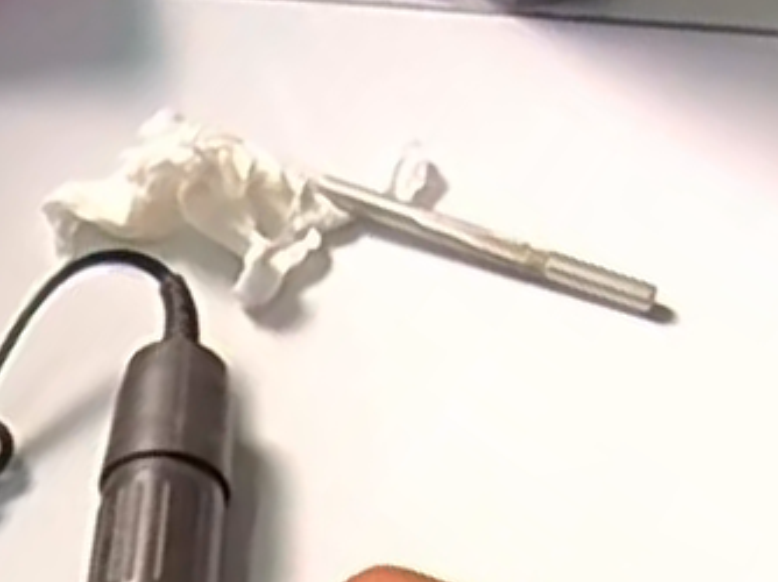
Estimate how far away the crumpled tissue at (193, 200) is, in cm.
43.6
